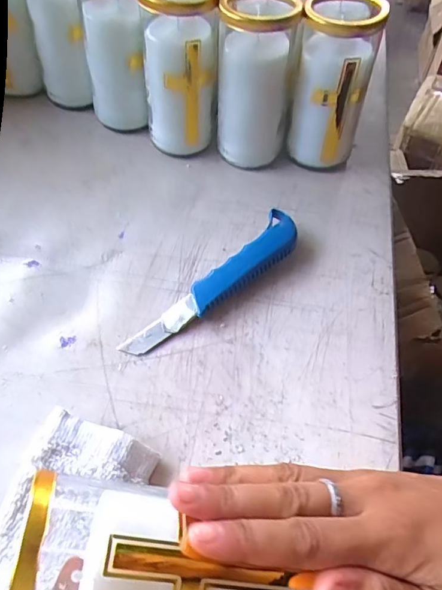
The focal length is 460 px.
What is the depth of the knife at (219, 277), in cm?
36.7
